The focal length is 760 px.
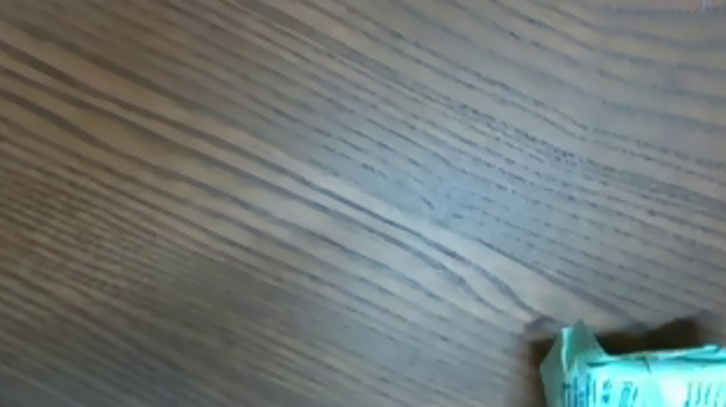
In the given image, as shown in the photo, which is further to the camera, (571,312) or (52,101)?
(571,312)

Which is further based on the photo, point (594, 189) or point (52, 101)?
point (594, 189)

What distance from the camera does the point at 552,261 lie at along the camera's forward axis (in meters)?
0.265

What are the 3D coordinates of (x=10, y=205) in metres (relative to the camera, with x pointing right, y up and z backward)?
(-0.113, -0.001, -0.235)

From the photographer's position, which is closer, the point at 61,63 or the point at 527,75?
the point at 61,63

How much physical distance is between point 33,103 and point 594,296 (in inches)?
7.78

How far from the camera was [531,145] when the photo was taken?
263 millimetres

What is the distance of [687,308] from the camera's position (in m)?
0.273

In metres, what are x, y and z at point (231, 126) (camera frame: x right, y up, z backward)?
(-0.043, 0.024, -0.246)

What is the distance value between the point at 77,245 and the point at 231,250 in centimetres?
5.0

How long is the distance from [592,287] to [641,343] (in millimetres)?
28

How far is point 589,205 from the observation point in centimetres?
26.6

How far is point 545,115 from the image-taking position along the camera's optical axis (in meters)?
0.264

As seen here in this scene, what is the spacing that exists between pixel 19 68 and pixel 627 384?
0.705 feet

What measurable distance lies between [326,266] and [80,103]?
9.5 centimetres

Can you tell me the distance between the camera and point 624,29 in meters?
0.268

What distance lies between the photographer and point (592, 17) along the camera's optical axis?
26.6cm

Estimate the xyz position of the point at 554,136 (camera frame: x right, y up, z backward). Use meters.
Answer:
(0.064, 0.022, -0.264)

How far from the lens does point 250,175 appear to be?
0.812 feet

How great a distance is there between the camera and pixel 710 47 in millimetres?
273

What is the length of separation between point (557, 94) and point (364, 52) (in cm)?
6.7
